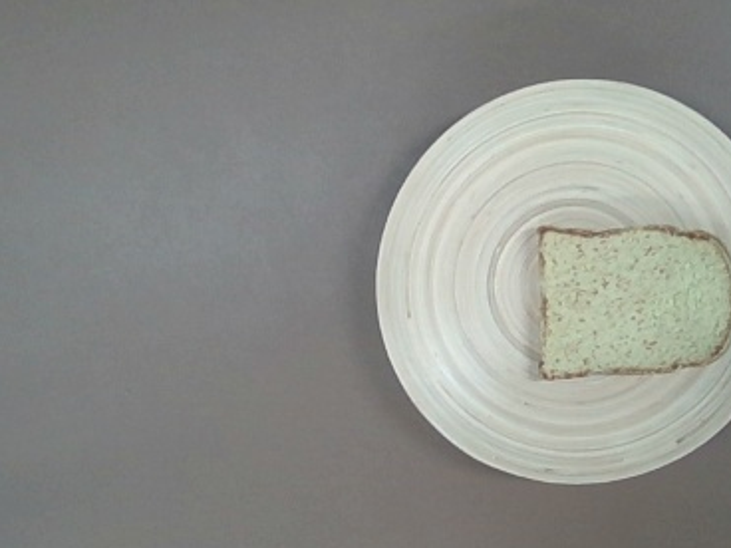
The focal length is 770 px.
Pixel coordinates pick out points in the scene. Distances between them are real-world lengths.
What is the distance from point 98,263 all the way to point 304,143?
19.8cm

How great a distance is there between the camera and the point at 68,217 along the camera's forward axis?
0.660 m

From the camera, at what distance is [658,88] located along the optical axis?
584 mm

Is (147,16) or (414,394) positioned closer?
(414,394)

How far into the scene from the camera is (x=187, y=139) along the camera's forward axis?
2.100 ft

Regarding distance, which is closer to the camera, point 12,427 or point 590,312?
point 590,312

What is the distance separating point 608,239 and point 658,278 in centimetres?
4.7

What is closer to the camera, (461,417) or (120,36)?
(461,417)

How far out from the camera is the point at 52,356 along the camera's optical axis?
2.206 feet

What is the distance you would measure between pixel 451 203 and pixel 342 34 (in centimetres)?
15.7

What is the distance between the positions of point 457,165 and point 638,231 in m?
0.143

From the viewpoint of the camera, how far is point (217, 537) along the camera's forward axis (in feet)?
2.177

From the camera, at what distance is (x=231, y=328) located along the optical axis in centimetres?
64.8

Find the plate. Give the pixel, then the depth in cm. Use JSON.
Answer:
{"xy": [463, 300], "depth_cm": 60.2}

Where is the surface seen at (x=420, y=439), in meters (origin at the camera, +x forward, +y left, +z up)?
(0.633, -0.046, -0.139)

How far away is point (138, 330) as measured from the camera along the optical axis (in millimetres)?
659

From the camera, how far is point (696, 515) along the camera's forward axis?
601mm

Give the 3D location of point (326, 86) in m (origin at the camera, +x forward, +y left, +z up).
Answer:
(0.621, 0.028, 0.145)
